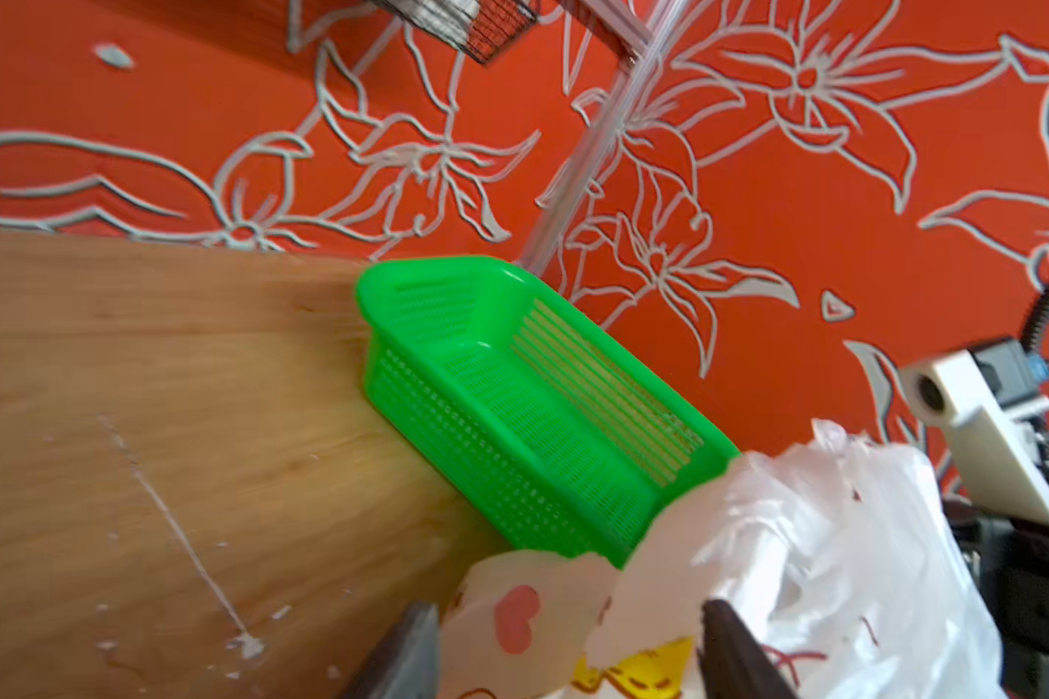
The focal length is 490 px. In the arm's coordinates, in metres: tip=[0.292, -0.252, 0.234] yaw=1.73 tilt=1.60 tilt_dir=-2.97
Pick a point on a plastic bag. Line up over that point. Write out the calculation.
Plastic bag: at (774, 526)
Going straight down, the gripper lands: below the image
Gap right in the image ≈ 0.073 m
Gap up in the image ≈ 0.057 m
Image right, in the arm's axes = (cos(yaw), sin(yaw)) = (cos(1.73), sin(1.73)) = (-0.159, 0.987)
Image up, in the arm's axes = (-sin(yaw), cos(yaw)) = (-0.987, -0.159)
Move = gap right × image right + gap up × image up = 0.073 × (-0.159, 0.987) + 0.057 × (-0.987, -0.159) = (-0.068, 0.063) m
New position = tip + move = (0.292, -0.252) + (-0.068, 0.063) = (0.224, -0.189) m
Length of the move = √((-0.068)² + 0.063²) = 0.093 m
Lined up already (within 0.02 m)? 0.093 ≥ 0.02, so no
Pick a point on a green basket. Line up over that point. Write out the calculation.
Green basket: at (560, 435)
Going straight down, the gripper lands: below the image
Gap right in the image ≈ 0.100 m
Gap up in the image ≈ 0.387 m
Image right, in the arm's axes = (cos(yaw), sin(yaw)) = (cos(1.73), sin(1.73)) = (-0.159, 0.987)
Image up, in the arm's axes = (-sin(yaw), cos(yaw)) = (-0.987, -0.159)
Move = gap right × image right + gap up × image up = 0.100 × (-0.159, 0.987) + 0.387 × (-0.987, -0.159) = (-0.398, 0.037) m
New position = tip + move = (0.292, -0.252) + (-0.398, 0.037) = (-0.106, -0.215) m
Length of the move = √((-0.398)² + 0.037²) = 0.400 m
Lined up already (within 0.02 m)? 0.400 ≥ 0.02, so no
